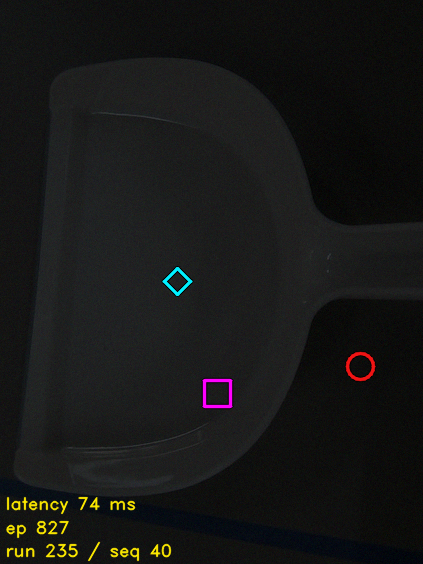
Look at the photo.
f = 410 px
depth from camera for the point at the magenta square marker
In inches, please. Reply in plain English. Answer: I'd say 8.7 inches.
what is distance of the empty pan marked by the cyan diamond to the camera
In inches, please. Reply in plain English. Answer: Depth: 9.1 inches.
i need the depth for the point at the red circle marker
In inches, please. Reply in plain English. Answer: Maybe 8.4 inches.
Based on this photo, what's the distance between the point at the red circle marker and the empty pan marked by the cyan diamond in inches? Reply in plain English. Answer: It's about 4.2 inches.
